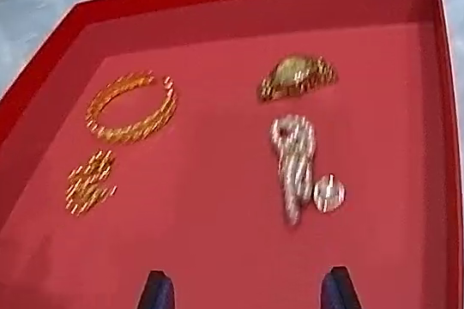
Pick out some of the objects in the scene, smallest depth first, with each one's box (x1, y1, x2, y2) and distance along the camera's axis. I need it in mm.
- gold jewelry piece: [312, 174, 346, 214], 231 mm
- gold jewelry piece: [271, 115, 316, 226], 256 mm
- gold jewelry piece: [258, 55, 337, 101], 280 mm
- gold jewelry piece: [66, 149, 117, 215], 284 mm
- gold jewelry piece: [86, 71, 177, 144], 303 mm

